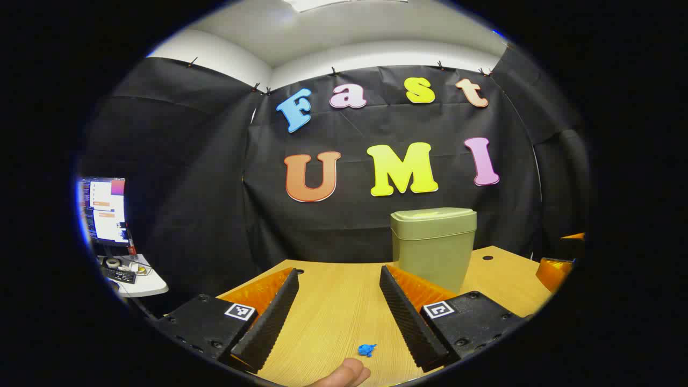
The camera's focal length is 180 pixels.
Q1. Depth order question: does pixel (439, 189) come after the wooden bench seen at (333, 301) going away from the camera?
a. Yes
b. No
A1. a

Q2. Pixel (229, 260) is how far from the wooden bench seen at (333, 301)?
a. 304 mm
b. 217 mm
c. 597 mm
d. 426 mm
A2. c

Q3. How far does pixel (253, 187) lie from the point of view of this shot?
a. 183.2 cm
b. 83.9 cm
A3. b

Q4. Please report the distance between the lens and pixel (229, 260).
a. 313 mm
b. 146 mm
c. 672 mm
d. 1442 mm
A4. c

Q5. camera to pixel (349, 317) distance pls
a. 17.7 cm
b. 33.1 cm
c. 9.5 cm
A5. b

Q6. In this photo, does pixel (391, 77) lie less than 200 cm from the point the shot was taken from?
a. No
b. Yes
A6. b

